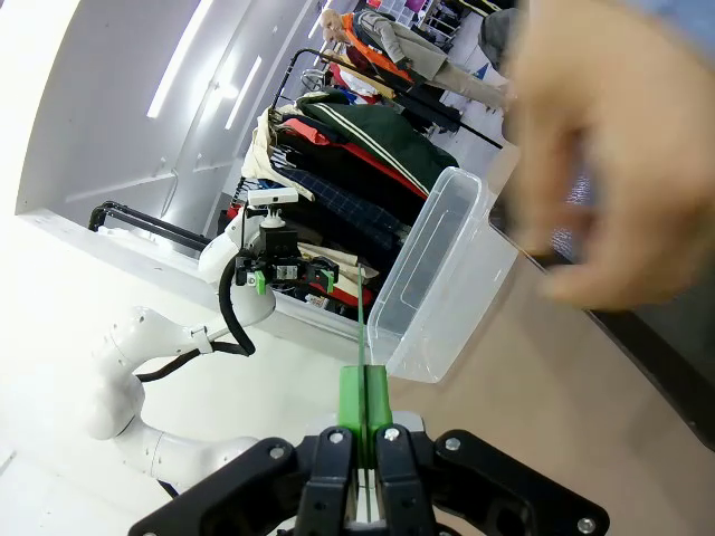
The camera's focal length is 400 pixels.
What's the extra depth of pixel [171, 112] beyond pixel [276, 424]? Reply in plain English. -> Along the optical axis, pixel [171, 112] is offset behind pixel [276, 424] by 1.11 m.
Check whether pixel [527, 359] lies at a greater depth than pixel [199, 222]. -> no
Does the gap between the lens and pixel [616, 356] exceed 0.5 m? -> no
Which is at less depth: pixel [368, 226] or pixel [369, 449]? Reply in plain English. -> Comparing how far pixel [368, 226] and pixel [369, 449] are from the camera, the nearer is pixel [369, 449].
What's the straight distance from pixel [171, 112] over to pixel [527, 359]? Reply in plain English. -> Pixel [171, 112] and pixel [527, 359] are 3.56 m apart.
Please determine how far apart pixel [276, 424] and pixel [199, 222] are. Reply in plain English. -> The real-world distance between pixel [276, 424] and pixel [199, 222] is approximately 4.28 m.
